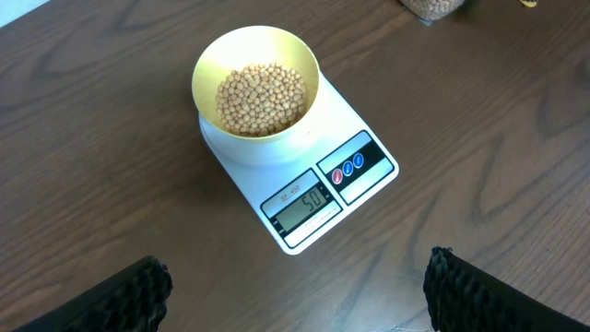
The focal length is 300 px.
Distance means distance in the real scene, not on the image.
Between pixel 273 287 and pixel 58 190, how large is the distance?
0.866ft

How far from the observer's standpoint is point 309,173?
1.030ft

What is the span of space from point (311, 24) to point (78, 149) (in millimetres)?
326

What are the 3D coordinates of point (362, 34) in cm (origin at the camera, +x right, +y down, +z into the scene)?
(8.6, -17.3, 39.1)

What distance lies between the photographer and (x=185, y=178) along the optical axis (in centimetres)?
33.6

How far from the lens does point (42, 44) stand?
391mm

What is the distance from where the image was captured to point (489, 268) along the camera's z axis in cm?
30.5

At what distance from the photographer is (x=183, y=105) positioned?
0.363m

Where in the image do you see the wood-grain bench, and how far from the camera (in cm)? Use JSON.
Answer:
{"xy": [93, 166], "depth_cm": 34.1}

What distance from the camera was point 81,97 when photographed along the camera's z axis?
36.8 centimetres

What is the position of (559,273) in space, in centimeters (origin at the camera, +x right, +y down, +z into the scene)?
(26.8, 10.9, 30.3)

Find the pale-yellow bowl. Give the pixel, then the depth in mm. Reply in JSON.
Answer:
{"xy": [207, 68], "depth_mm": 291}

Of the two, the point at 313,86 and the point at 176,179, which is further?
the point at 176,179

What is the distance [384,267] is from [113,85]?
1.265ft

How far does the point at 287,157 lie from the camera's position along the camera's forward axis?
0.310 metres

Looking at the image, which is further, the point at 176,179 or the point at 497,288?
the point at 176,179

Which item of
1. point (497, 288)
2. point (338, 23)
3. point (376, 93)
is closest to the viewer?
point (497, 288)

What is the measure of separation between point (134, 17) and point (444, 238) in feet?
1.562

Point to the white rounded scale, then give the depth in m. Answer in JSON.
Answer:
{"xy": [355, 114], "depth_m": 0.334}

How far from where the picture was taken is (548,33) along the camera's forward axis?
38.9cm
